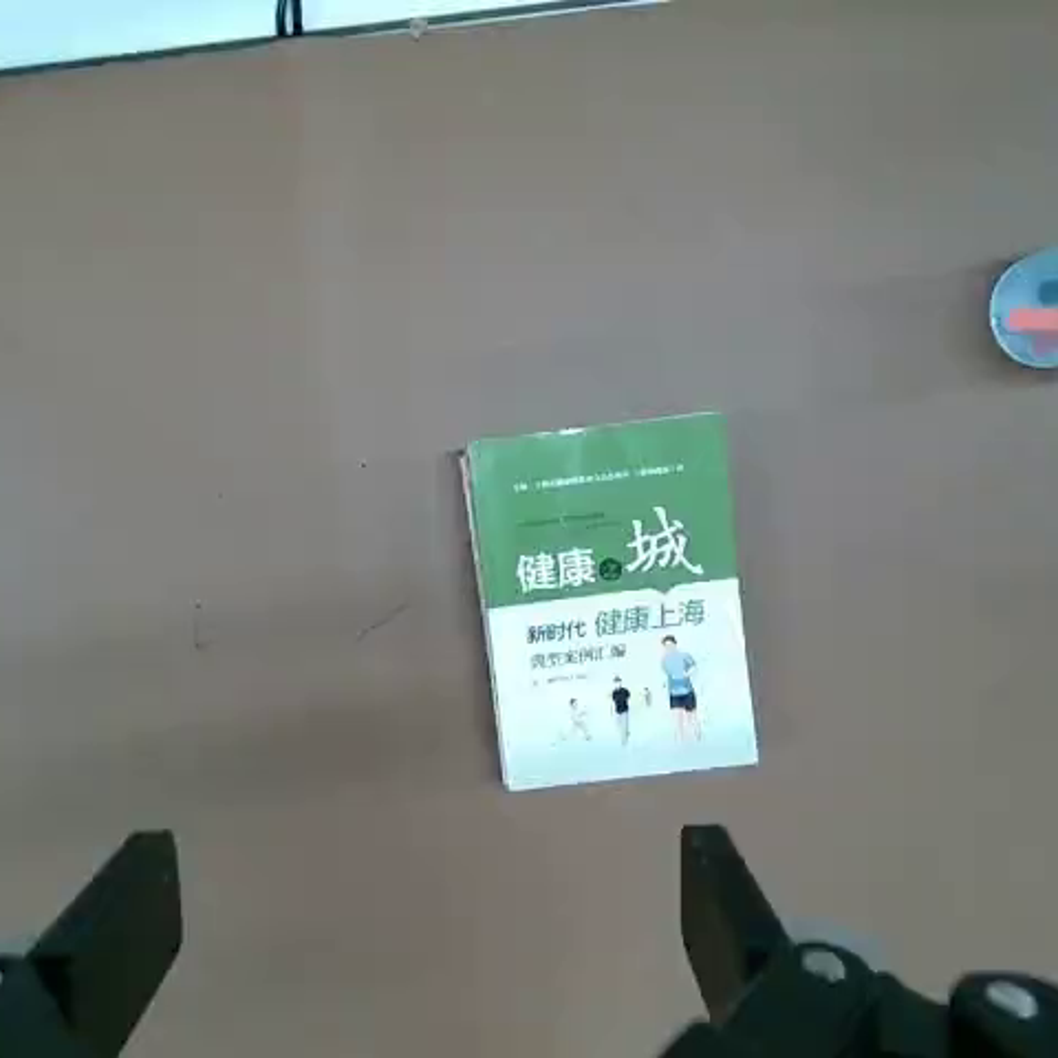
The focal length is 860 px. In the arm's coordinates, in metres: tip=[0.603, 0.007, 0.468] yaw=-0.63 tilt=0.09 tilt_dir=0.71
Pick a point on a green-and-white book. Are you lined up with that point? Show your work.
Green-and-white book: at (609, 598)
Going straight down, the gripper lands at: (460, 593)
Error right in the image ~ 0.102 m
Error up in the image ~ 0.000 m
Image right, in the arm's axes = (cos(yaw), sin(yaw)) = (cos(-0.63), sin(-0.63)) = (0.808, -0.589)
Image up, in the arm's axes = (-sin(yaw), cos(yaw)) = (0.589, 0.808)
Move = error right * image right + error up * image up = 0.102 * (0.808, -0.589) + 0.000 * (0.589, 0.808) = (0.082, -0.060) m
New position = tip + move = (0.603, 0.007) + (0.082, -0.060) = (0.685, -0.053) m
Length of the move = sqrt(0.082**2 + (-0.060)**2) = 0.102 m
Lined up (within 0.02 m)? 0.102 >= 0.02, so no
